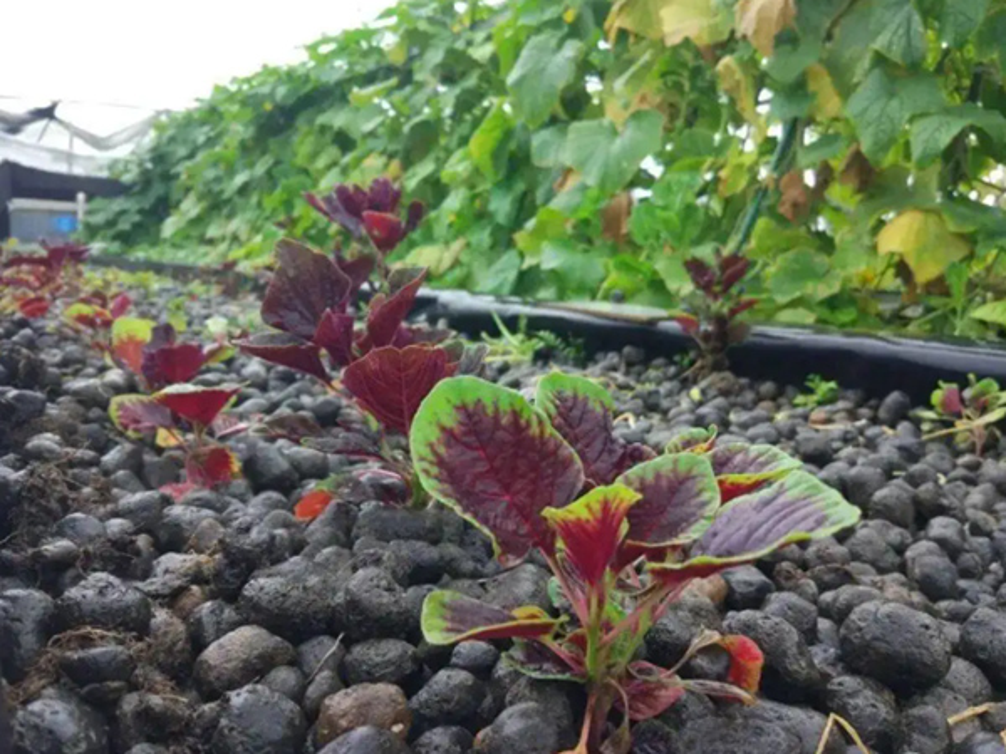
Of the two, the point at 197,531 and the red leaf at 495,461, the farther is the point at 197,531.
Between the red and green leaf at 765,525 and the point at 751,583, the more distant from the lens is the point at 751,583.
Going straight from the point at 197,531 to the red leaf at 495,461 covers 11 centimetres.
The point at 649,496 appears at a camera distance of 28 centimetres.
From the viewpoint of this photo, the point at 881,645 is 31 centimetres away.
